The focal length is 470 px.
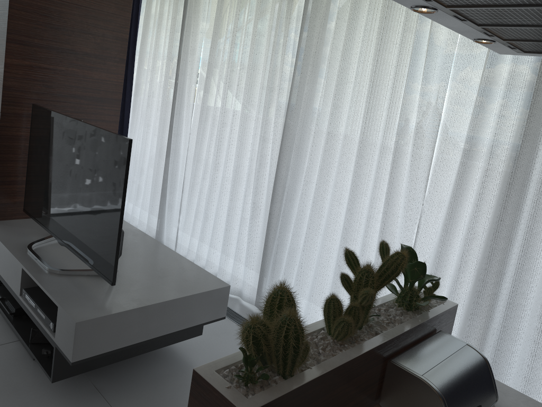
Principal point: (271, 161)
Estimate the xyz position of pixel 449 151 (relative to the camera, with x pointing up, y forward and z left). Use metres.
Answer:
(0.05, 2.44, -0.93)

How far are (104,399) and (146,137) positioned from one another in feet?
8.75

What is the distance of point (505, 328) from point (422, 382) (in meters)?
1.22

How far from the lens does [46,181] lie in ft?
9.08

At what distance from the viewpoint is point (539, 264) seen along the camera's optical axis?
2173 millimetres

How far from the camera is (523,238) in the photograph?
218 cm

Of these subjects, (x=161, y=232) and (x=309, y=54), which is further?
(x=161, y=232)

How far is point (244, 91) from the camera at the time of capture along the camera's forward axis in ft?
11.5

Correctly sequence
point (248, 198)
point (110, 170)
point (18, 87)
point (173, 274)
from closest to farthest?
point (110, 170), point (173, 274), point (18, 87), point (248, 198)

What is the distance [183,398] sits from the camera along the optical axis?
2388 mm

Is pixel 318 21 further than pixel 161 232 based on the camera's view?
No

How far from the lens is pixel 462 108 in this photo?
2.40 m

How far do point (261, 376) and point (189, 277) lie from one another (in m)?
1.67

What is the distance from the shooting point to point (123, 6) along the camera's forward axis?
331 centimetres

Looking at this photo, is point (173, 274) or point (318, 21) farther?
point (318, 21)

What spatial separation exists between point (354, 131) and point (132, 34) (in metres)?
2.70

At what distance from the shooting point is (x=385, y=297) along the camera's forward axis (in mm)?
1618

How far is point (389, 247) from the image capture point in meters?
1.38

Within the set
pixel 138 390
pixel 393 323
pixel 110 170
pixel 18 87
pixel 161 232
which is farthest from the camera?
pixel 161 232

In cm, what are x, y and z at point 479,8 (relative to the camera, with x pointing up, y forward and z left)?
(28, 84, -38)

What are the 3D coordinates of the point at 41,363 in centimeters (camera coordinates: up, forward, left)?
(-98, 228, 112)

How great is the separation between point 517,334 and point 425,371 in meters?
1.22

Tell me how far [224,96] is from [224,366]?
280cm
